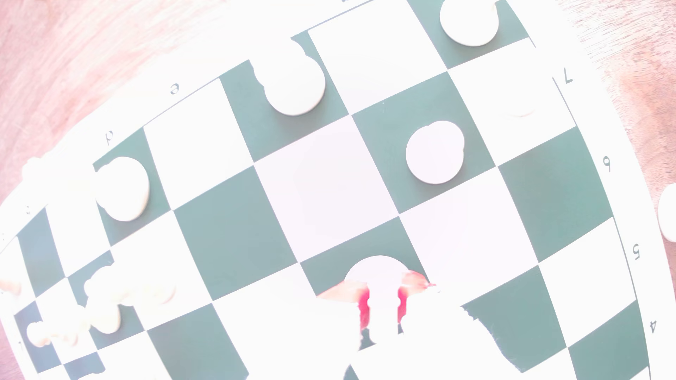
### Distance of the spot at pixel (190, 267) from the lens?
6 in

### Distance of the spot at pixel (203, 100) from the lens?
6 in

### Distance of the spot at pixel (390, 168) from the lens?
6 in

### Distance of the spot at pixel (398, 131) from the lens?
6 in

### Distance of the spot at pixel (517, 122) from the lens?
6 in

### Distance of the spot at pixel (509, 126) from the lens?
6 in

